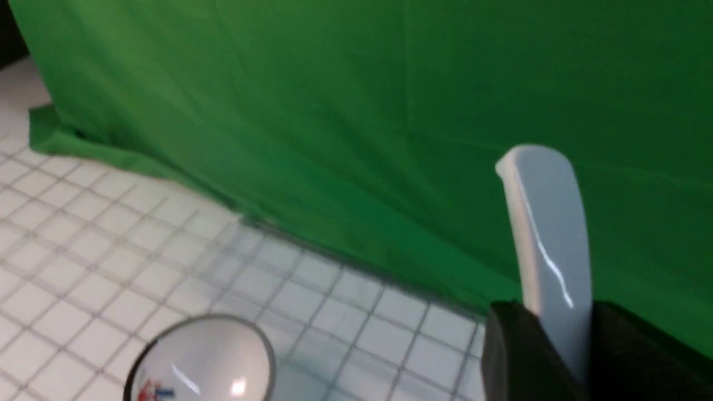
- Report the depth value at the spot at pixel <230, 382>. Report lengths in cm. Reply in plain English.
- I'd estimate 40.6 centimeters.
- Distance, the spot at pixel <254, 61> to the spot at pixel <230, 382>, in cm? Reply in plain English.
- They're about 27.9 centimeters apart.
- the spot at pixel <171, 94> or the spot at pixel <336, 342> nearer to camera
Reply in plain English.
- The spot at pixel <336, 342> is closer to the camera.
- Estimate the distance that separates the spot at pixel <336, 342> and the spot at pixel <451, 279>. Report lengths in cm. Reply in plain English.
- Roughly 12.3 centimeters in a straight line.
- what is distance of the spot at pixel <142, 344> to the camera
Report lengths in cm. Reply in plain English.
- Approximately 46.1 centimeters.
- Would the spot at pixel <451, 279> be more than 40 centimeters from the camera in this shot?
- yes
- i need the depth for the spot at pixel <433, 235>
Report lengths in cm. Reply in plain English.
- That's 47.5 centimeters.
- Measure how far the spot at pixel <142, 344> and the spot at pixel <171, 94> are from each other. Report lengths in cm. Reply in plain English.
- It comes to 25.6 centimeters.
